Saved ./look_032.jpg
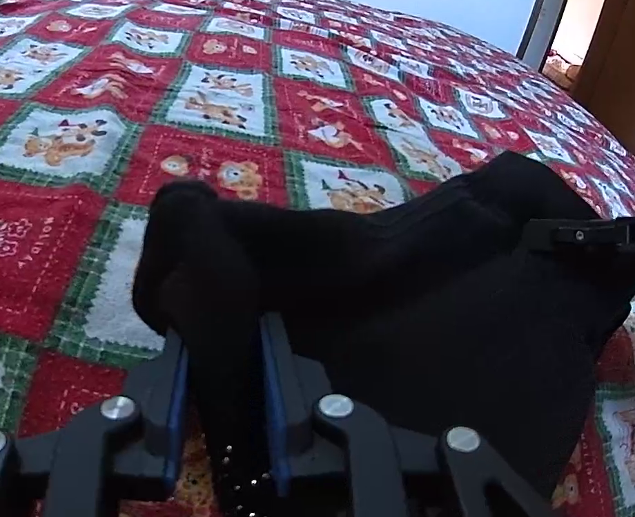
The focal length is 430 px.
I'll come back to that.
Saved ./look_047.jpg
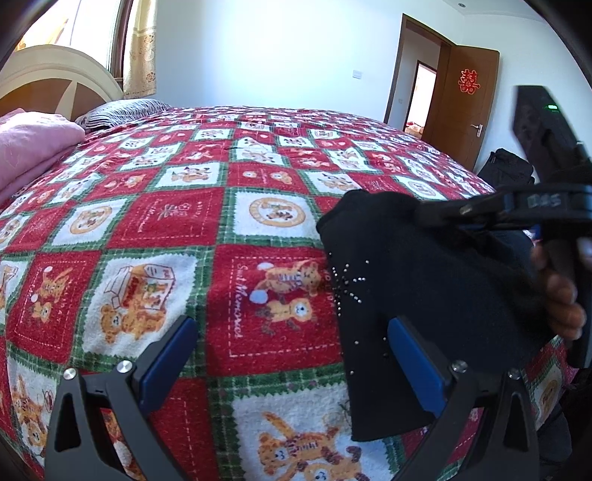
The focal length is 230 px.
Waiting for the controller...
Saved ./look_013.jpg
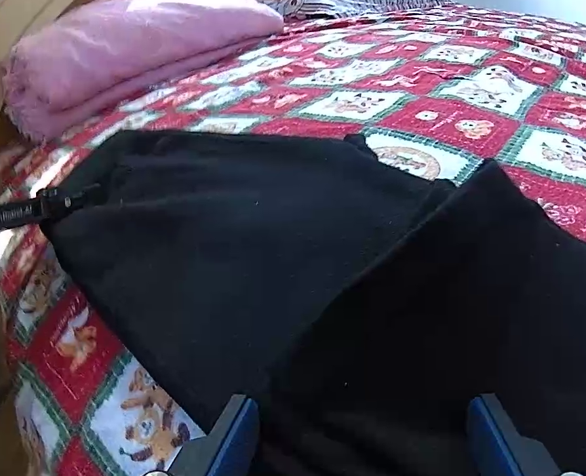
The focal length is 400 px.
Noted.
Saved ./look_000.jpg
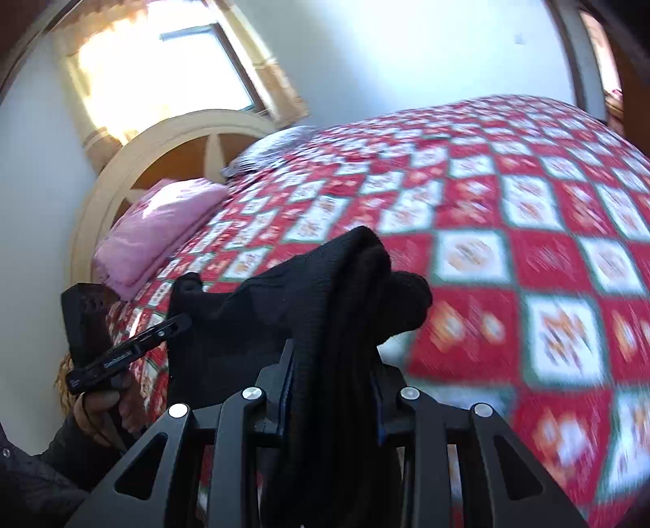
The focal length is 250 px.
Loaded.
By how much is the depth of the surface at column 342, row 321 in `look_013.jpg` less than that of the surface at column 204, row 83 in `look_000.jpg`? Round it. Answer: 106 centimetres
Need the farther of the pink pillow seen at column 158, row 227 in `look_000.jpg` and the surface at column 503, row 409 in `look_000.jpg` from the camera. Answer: The pink pillow seen at column 158, row 227 in `look_000.jpg`
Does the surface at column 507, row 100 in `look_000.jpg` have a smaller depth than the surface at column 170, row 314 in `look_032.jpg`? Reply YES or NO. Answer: NO
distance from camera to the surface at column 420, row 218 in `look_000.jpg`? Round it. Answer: 33 centimetres
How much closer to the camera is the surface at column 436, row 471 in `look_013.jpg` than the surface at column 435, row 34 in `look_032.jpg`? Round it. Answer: 103 centimetres
